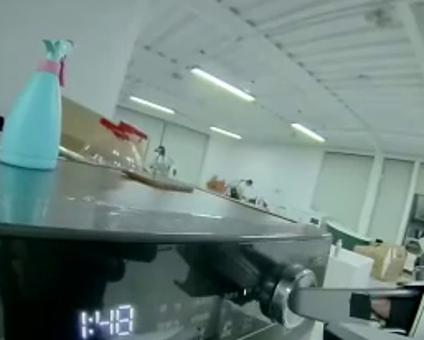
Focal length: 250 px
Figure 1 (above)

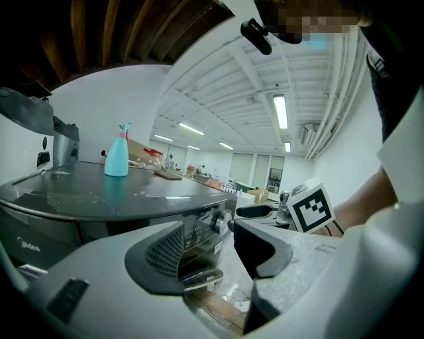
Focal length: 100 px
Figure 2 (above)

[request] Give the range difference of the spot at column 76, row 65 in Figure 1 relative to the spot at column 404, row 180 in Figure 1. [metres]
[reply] -2.53 meters
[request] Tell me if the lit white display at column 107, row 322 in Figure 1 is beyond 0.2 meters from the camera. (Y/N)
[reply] N
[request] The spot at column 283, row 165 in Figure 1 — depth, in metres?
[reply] 5.30 meters
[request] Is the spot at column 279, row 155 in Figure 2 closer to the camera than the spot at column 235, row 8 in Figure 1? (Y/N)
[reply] N
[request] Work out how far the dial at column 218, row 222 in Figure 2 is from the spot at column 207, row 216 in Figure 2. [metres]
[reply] 0.05 meters
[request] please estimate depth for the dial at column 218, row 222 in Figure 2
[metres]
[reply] 0.24 meters
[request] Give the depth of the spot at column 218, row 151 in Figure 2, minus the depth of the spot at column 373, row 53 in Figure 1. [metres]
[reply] 3.15 meters
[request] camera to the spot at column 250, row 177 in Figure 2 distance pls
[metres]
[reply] 4.90 meters
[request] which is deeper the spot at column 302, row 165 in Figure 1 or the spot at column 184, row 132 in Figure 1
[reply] the spot at column 184, row 132 in Figure 1
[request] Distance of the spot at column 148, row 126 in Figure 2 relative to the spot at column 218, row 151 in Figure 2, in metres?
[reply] 4.27 meters
